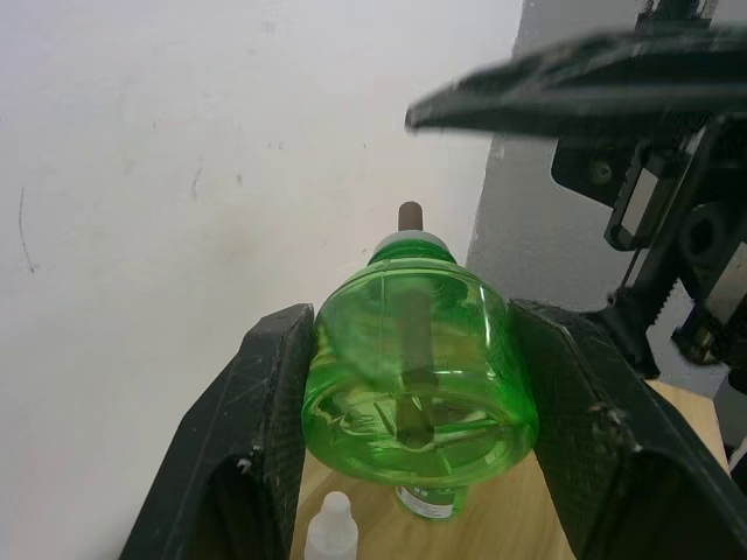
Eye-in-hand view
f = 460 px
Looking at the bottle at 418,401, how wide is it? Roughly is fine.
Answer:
The breadth of the bottle at 418,401 is about 5 cm.
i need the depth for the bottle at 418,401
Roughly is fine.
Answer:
The bottle at 418,401 has a depth from the camera of 8 cm.
